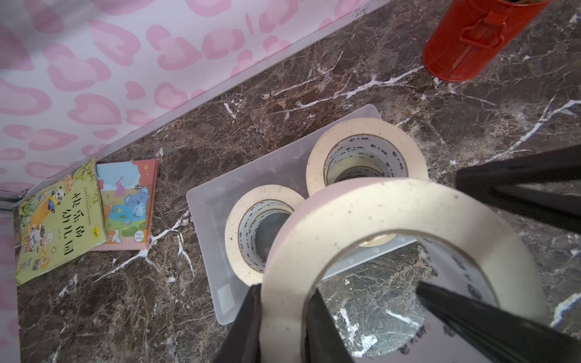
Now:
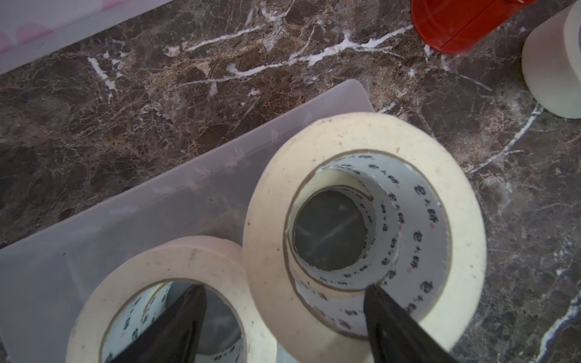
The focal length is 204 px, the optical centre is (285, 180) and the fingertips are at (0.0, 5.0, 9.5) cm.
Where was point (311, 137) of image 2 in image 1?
[336, 130]
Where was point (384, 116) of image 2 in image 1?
[375, 119]
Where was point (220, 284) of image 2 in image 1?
[292, 203]
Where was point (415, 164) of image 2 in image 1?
[389, 140]
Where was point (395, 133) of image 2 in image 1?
[378, 126]
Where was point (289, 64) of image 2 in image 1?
[333, 98]
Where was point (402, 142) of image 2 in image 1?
[382, 130]
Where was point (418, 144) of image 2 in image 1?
[392, 132]
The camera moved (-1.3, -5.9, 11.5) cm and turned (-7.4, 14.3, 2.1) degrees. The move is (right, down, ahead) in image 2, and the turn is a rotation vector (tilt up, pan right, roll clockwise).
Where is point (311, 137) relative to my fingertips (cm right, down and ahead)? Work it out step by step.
Same point in image 1: (336, 130)
Lens distortion: small, but non-square pixels can throw off triangulation
Depth ≈ 9.6 cm
Right of the camera = (x - centre x) * depth / focal length = (311 - 285) * 9.6 / 204 = 1.2 cm
Down from the camera = (y - centre y) * depth / focal length = (137 - 180) * 9.6 / 204 = -2.0 cm
From the fingertips = (right, down, depth) - fingertips = (1.2, -2.0, 9.6) - (0.0, 5.0, 9.5) = (1.2, -7.0, 0.1) cm
If I closed now, would that point be between the fingertips? no
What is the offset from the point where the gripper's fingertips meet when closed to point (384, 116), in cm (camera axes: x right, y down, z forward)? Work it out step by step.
Same point in image 1: (375, 119)
Lens distortion: small
With the camera's turn undone = (375, 119) rotated by (7.4, -14.3, -2.1) degrees = (319, 92)
Disparity in x = 319 - 384 = -65 px
Pixels from centre = 319 - 285 = 34 px
Depth = (focal length * move right - pixels from centre * move ahead) / disparity = (204 * (-1.3) - 34 * 11.5) / (-65) = (-265.2 - 391) / (-65) = -656.2 / (-65) = 10.1 cm
Right of the camera ≈ 4.9 cm
Down from the camera ≈ -2.9 cm
From the fingertips = (right, down, depth) - fingertips = (4.9, -2.9, 10.1) - (0.0, 5.0, 9.5) = (4.9, -7.9, 0.6) cm
If I closed now, would that point be between the fingertips? no
